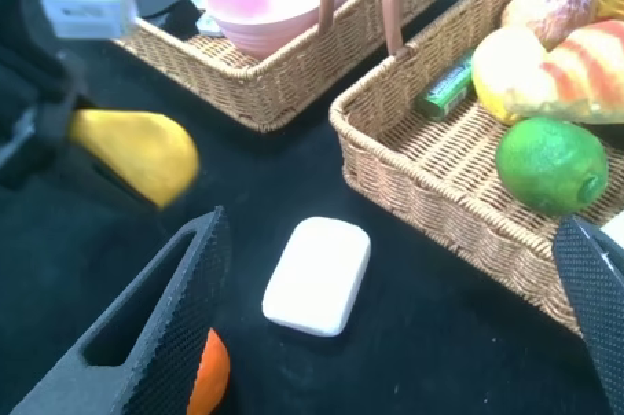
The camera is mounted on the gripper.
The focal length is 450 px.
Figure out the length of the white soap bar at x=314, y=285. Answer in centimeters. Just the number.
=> 8.7
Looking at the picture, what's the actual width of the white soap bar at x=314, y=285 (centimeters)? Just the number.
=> 6.1
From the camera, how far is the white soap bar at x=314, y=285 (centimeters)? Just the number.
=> 31.5
